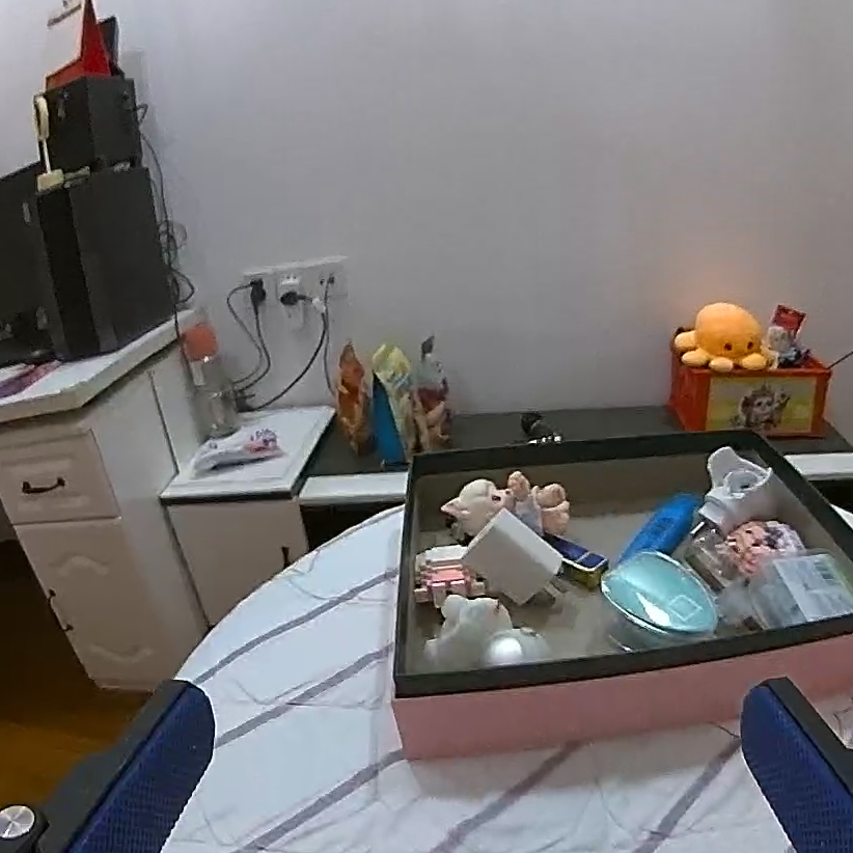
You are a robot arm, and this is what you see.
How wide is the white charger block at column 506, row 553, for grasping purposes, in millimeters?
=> Looks like 51 millimeters.
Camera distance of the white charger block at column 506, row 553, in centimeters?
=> Somewhere near 38.2 centimeters.
